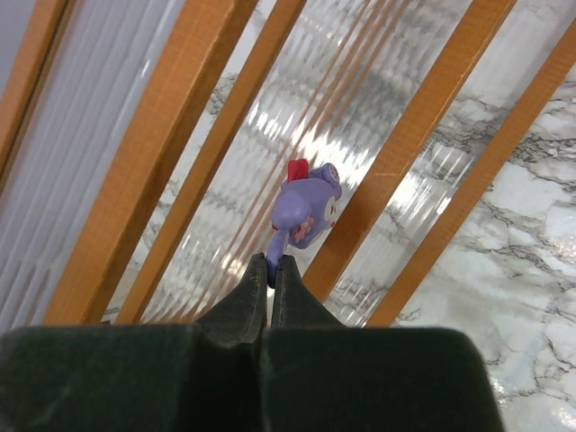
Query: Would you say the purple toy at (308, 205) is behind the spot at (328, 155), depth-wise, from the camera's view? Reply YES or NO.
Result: NO
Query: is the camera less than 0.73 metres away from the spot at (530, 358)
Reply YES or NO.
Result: YES
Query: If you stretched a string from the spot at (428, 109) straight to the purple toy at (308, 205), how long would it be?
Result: About 0.115 metres apart.
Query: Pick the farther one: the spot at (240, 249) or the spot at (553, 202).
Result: The spot at (240, 249) is the more distant one.
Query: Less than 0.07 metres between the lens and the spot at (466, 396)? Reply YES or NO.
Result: YES
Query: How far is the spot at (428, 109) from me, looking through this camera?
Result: Roughly 0.205 metres from the viewpoint.
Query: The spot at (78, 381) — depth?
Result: That's 0.031 metres.
